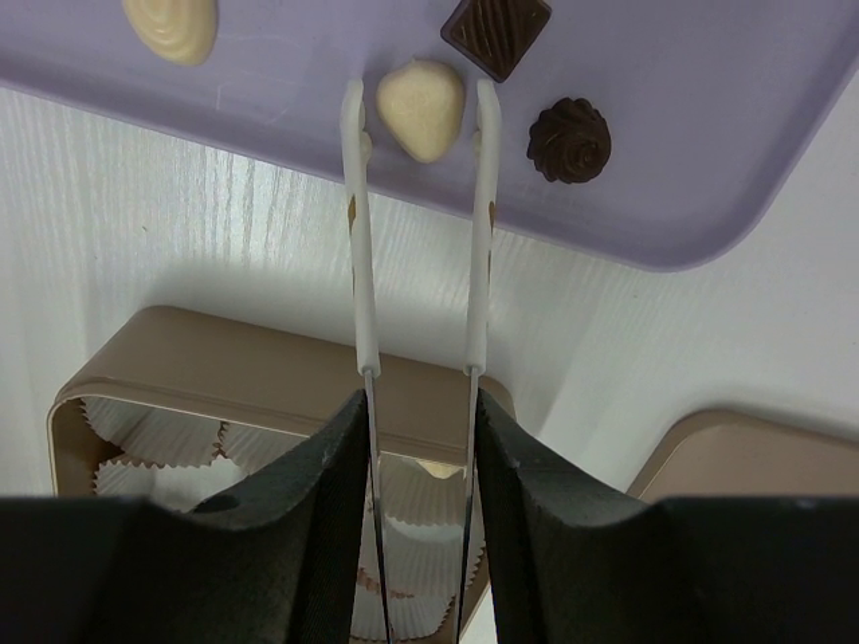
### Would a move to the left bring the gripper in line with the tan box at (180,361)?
Yes

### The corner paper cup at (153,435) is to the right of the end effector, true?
No

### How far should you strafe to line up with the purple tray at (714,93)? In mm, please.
right 104

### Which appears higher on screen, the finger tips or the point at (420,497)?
The finger tips

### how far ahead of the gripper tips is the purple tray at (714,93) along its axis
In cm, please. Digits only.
9.9

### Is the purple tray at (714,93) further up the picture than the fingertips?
Yes

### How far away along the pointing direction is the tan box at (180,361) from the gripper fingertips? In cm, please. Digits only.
3.8

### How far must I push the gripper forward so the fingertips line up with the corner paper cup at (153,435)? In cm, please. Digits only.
3.7

